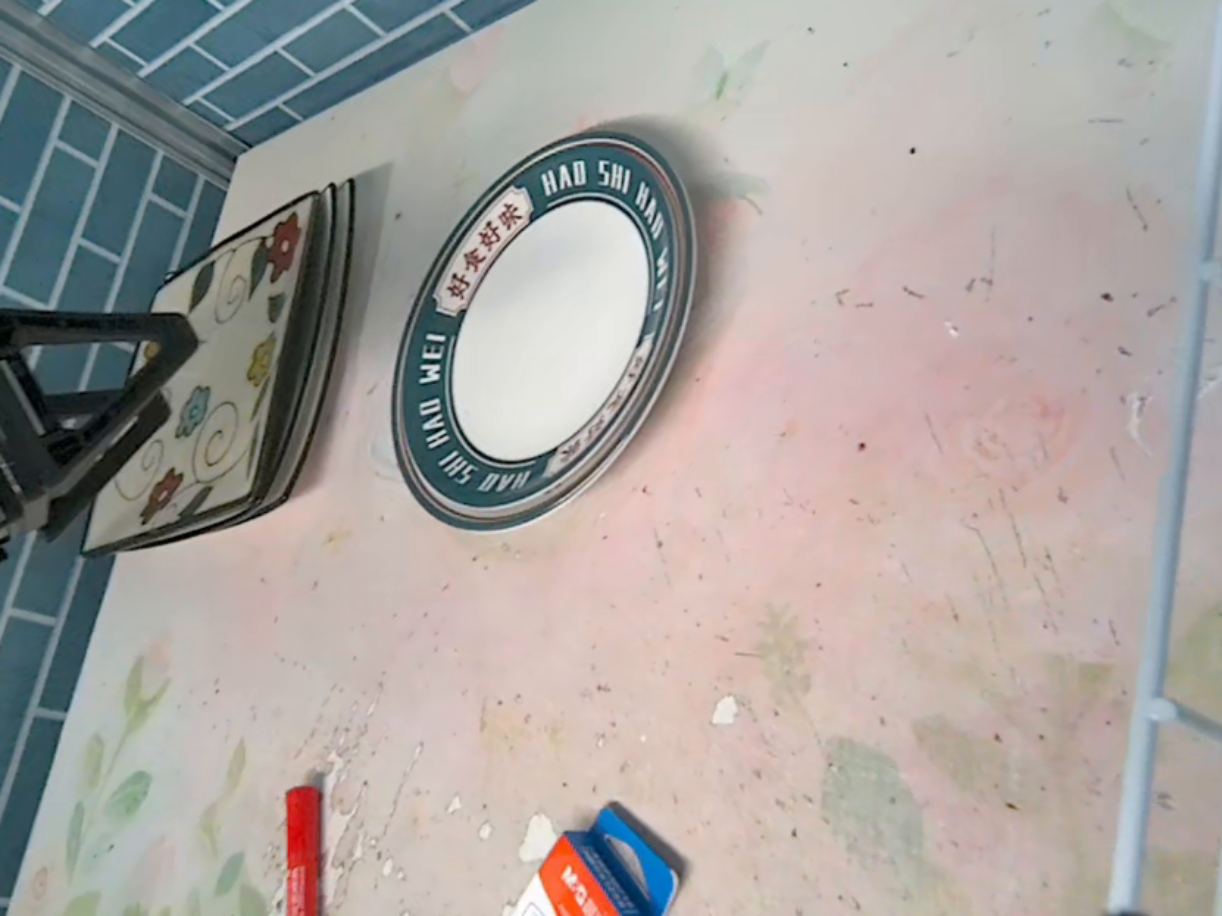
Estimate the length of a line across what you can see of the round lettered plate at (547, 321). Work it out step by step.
Actual size ≈ 19.9 cm
Edge pixels: (440, 518), (646, 147)
Apparent size = √((646 - 440)² + (518 - 147)²) = 424 px
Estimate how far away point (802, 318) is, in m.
0.416
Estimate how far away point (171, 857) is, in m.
0.580
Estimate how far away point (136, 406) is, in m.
0.367
